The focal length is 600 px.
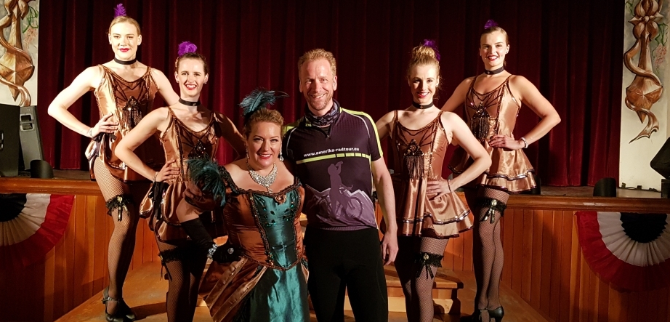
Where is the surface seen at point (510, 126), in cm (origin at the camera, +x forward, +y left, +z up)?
(295, -86, 17)

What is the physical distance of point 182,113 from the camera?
101 inches

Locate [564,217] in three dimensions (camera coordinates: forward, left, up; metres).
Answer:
(4.05, -1.55, -0.38)

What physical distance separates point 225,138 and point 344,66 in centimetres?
392

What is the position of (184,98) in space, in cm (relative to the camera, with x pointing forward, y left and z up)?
(259, 65, 27)

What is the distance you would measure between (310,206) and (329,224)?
99 mm

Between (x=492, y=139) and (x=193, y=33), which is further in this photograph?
(x=193, y=33)

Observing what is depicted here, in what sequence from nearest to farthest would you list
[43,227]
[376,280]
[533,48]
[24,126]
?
[376,280] < [43,227] < [24,126] < [533,48]

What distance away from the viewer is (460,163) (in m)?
2.93

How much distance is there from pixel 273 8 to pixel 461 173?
4.21 metres

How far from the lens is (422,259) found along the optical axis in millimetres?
2577

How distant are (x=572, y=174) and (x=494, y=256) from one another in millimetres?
3783

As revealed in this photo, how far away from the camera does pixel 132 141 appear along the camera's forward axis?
261cm

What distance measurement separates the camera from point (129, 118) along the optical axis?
2808 mm

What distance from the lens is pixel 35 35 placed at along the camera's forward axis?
20.5ft

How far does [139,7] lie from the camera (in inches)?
250

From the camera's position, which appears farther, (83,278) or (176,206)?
(83,278)

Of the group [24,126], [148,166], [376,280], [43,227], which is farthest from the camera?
[24,126]

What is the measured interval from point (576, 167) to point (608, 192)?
72.6 inches

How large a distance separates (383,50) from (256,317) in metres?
4.69

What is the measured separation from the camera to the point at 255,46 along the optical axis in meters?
6.43

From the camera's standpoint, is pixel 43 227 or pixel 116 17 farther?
pixel 43 227

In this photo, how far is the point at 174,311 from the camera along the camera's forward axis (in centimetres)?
253
